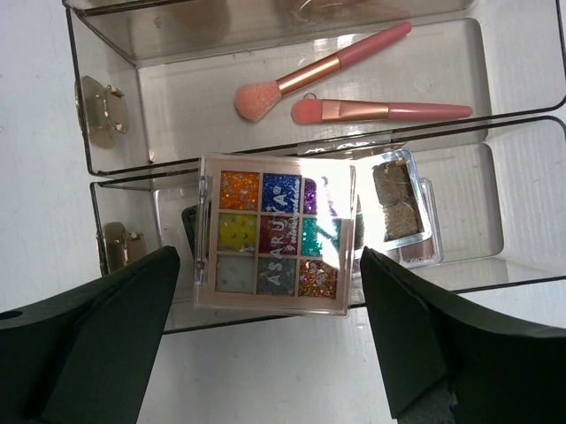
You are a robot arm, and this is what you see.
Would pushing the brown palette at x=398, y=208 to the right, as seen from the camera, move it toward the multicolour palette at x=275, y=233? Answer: No
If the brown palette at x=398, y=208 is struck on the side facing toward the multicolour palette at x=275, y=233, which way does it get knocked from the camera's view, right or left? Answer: Right
